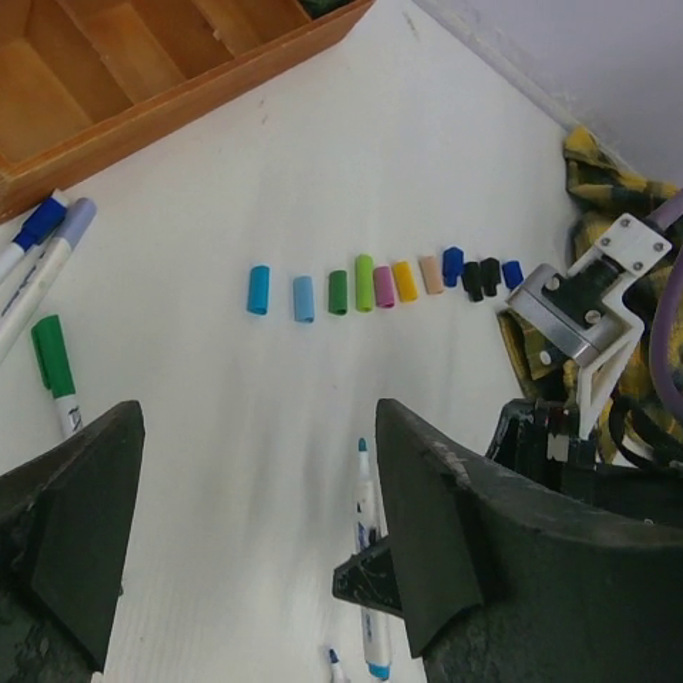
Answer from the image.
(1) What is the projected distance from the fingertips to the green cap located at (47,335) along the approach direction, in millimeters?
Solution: 98 millimeters
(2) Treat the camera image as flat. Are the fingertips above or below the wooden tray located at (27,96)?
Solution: below
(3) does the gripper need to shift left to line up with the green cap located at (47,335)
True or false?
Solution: true
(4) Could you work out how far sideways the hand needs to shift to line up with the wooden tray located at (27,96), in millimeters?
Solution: 130 millimeters left
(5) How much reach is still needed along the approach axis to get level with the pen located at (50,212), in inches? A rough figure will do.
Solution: 6 inches
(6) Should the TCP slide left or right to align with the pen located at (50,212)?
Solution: left
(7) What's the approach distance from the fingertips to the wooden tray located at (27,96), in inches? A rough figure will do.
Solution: 9 inches
